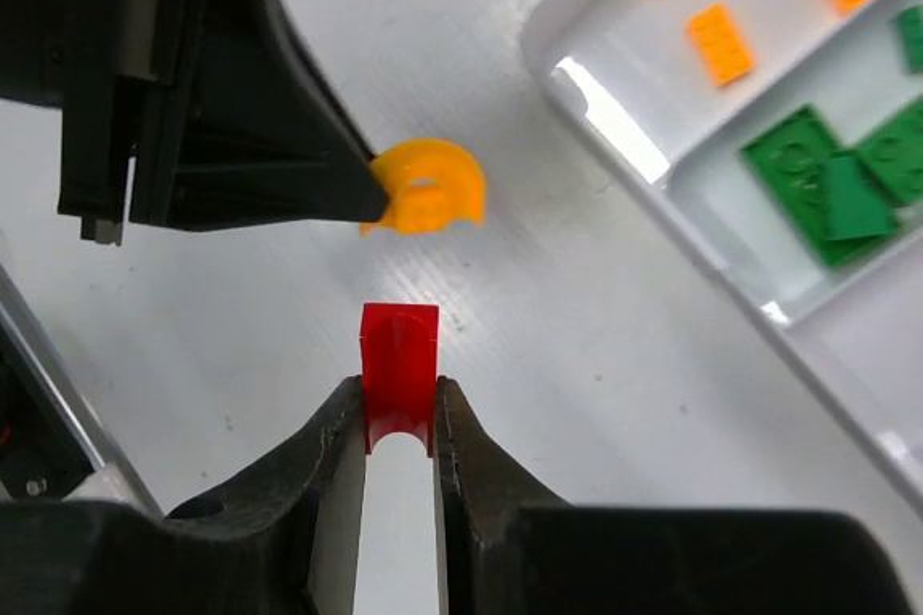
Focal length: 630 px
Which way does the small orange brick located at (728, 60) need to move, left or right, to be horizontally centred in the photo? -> left
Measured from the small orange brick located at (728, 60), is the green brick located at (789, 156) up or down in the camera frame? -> down
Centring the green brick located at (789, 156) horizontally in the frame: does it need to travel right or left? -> left
